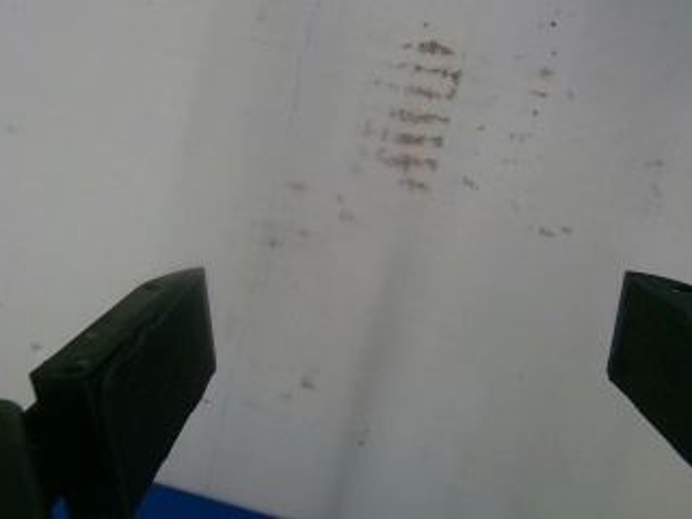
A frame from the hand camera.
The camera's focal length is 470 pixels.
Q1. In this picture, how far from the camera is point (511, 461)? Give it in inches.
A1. Roughly 9.4 in from the viewpoint.

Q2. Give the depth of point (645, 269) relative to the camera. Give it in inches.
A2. 8.7 in or so.

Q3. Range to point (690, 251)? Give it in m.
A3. I'd say 0.218 m.

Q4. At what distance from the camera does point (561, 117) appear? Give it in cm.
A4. I'd say 22.1 cm.

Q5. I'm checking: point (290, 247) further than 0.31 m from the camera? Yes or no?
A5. no

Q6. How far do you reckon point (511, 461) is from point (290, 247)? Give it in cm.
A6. About 15.9 cm, straight-line.

